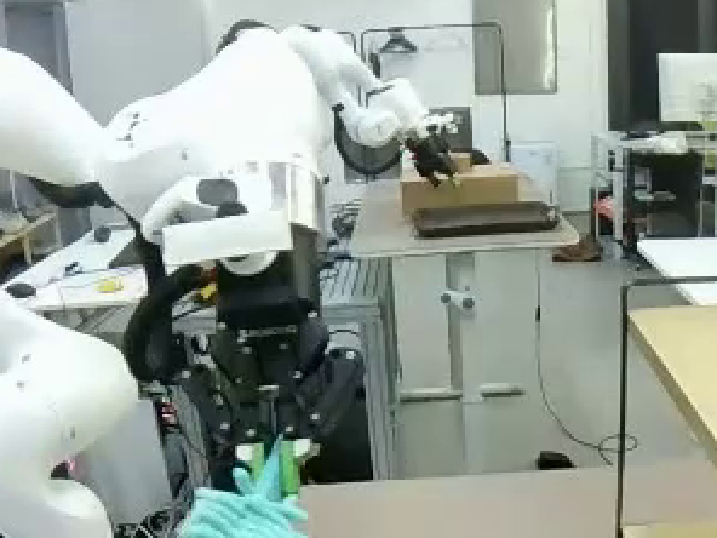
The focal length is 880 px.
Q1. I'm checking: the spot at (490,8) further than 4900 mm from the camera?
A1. yes

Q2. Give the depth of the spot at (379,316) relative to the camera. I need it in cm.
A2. 233.8 cm

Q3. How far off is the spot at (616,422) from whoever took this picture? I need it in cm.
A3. 306.6 cm

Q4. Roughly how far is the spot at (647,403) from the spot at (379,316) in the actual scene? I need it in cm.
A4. 141.8 cm

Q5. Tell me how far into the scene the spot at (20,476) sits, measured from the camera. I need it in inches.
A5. 31.6 in

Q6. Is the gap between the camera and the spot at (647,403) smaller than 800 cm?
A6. yes

